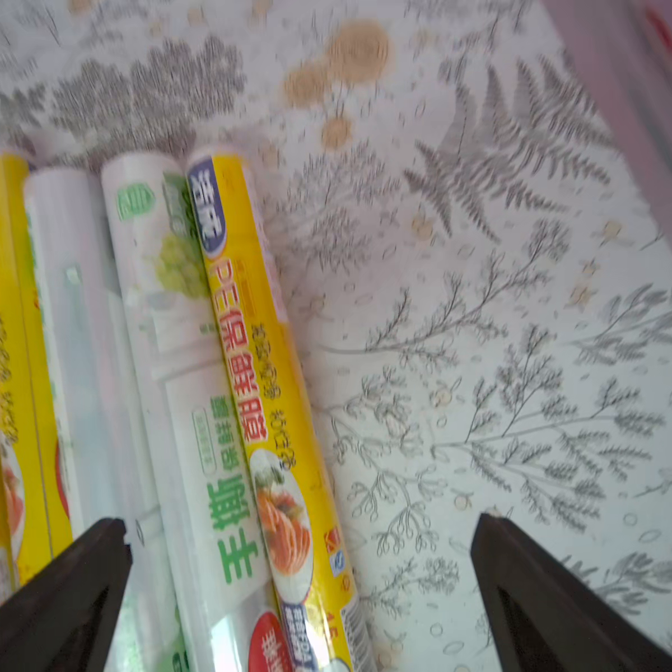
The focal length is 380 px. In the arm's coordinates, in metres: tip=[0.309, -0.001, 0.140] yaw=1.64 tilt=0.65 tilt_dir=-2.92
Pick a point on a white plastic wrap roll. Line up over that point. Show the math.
White plastic wrap roll: pixel (90, 365)
Spot straight below the gripper: (323, 473)
Offset right in the picture ≈ -0.123 m
Offset up in the picture ≈ 0.052 m
Picture right, in the arm's axes = (cos(yaw), sin(yaw)) = (cos(1.64), sin(1.64)) = (-0.069, 0.998)
Picture up, in the arm's axes = (-sin(yaw), cos(yaw)) = (-0.998, -0.069)
Move = offset right * picture right + offset up * picture up = -0.123 * (-0.069, 0.998) + 0.052 * (-0.998, -0.069) = (-0.043, -0.126) m
Goal = tip + move = (0.309, -0.001) + (-0.043, -0.126) = (0.266, -0.127) m
Distance to move = sqrt((-0.043)^2 + (-0.126)^2) = 0.133 m
Already lined up (within 0.02 m)? 0.133 >= 0.02, so no
